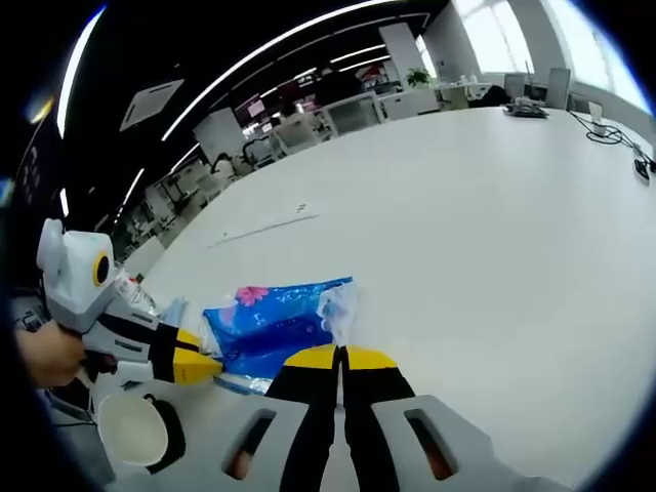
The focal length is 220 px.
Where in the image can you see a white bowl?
(133, 431)

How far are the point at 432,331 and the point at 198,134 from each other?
5947 millimetres

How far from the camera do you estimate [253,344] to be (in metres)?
0.15

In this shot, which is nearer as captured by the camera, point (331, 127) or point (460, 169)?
point (460, 169)

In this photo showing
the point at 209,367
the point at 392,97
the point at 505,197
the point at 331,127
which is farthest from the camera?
the point at 392,97

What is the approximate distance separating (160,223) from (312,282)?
221.57 inches

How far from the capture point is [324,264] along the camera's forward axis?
221 mm

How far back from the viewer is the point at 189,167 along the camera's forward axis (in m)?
4.15

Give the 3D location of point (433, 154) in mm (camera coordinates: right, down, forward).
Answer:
(170, -171, 332)

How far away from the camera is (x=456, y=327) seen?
0.12m

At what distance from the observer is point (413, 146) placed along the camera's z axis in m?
0.40

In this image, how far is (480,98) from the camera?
1.35m

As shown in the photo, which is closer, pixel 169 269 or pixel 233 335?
pixel 233 335

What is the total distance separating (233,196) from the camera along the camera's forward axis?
0.73 m

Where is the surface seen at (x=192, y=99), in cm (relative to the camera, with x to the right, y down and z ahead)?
(-306.4, -316.2, 292.8)

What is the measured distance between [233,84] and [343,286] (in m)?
5.90

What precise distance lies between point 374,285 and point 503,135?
1.422 ft

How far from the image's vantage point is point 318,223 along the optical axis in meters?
0.29
